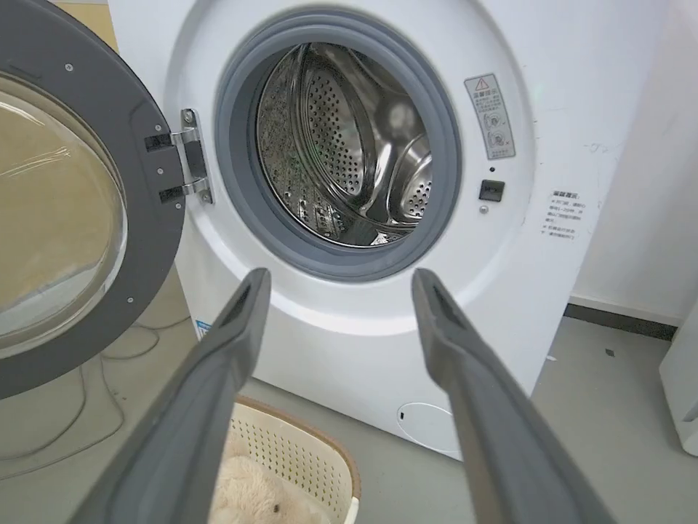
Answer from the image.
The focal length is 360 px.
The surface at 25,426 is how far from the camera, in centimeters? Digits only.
67.0
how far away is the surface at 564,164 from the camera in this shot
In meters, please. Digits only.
0.325
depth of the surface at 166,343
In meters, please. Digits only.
0.871
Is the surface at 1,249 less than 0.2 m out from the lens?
no
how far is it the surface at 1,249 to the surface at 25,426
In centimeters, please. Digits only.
51.4
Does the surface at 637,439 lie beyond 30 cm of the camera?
yes
